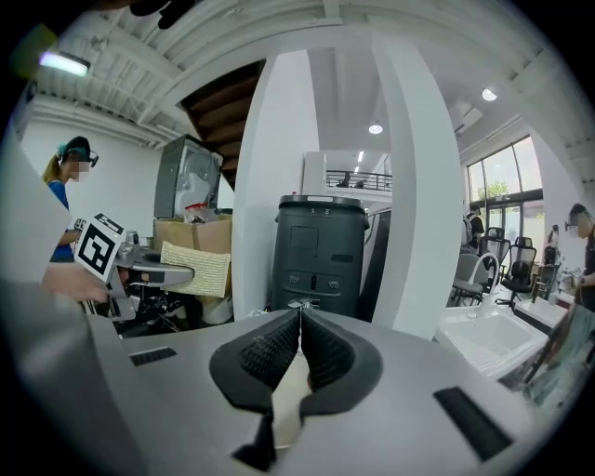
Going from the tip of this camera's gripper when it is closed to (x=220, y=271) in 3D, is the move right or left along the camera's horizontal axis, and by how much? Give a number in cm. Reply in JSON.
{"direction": "left", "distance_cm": 14.9}

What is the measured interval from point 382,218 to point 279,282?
89.3 centimetres

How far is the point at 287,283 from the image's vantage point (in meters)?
0.837

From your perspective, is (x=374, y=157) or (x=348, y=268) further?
(x=374, y=157)

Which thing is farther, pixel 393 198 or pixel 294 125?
pixel 294 125

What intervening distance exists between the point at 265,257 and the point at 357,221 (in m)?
0.732

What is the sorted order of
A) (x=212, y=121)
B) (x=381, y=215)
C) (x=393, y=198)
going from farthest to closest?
(x=212, y=121) → (x=381, y=215) → (x=393, y=198)

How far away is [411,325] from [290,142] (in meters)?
1.750

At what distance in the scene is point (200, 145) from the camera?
1242 mm

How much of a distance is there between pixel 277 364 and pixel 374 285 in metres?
1.077

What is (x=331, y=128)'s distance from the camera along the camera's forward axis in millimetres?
3607

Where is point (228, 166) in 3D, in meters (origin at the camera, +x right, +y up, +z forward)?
(-1.246, 1.239, 2.176)

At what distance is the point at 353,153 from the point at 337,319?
5.831 m

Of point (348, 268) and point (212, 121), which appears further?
point (212, 121)

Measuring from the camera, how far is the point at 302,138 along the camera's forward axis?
1.819 m

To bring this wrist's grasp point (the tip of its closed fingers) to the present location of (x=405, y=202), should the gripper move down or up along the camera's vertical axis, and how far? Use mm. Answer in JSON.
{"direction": "up", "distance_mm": 191}

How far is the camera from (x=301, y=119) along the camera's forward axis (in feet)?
5.496

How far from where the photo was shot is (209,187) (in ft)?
4.800

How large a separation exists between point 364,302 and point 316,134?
11.629ft

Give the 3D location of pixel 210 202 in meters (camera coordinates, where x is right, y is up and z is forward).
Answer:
(-1.057, 0.418, 1.495)

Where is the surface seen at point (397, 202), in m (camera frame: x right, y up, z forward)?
(0.444, 0.158, 0.552)

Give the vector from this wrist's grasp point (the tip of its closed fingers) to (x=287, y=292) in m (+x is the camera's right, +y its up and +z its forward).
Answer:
(-0.063, -0.290, 0.731)

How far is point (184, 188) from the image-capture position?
116.4 centimetres

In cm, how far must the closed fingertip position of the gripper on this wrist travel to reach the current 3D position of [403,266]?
51.2

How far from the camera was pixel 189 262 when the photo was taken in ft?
0.698

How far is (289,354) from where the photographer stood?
86mm

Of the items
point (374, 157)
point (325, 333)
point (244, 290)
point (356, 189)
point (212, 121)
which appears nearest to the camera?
point (325, 333)
